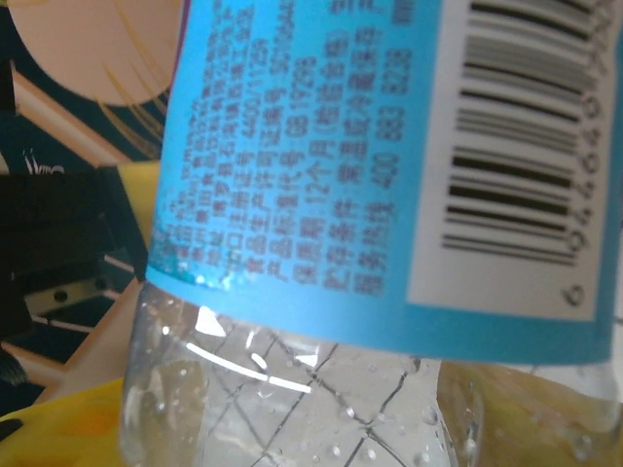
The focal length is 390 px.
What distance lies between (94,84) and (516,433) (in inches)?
27.65

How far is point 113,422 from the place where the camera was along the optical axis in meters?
0.07

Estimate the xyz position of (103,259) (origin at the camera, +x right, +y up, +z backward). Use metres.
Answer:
(-0.105, -0.011, -0.192)

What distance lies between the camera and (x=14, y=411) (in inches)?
24.87

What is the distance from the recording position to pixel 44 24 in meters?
0.54

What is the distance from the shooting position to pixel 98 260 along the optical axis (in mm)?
190

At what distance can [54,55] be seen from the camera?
1.829ft

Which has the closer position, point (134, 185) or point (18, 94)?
point (134, 185)

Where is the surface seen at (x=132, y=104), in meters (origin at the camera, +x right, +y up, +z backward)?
(-0.294, 0.219, -0.629)

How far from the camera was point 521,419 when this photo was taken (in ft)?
0.20

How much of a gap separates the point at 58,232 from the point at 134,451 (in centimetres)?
14.7

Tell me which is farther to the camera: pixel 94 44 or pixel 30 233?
pixel 94 44

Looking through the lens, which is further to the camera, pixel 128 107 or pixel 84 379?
pixel 84 379

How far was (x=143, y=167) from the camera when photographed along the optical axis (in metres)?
0.18

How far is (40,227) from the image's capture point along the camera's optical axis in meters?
0.17

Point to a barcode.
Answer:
[516, 156]

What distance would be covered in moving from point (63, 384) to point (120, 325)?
5.27 inches

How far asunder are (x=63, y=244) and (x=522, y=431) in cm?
18.8
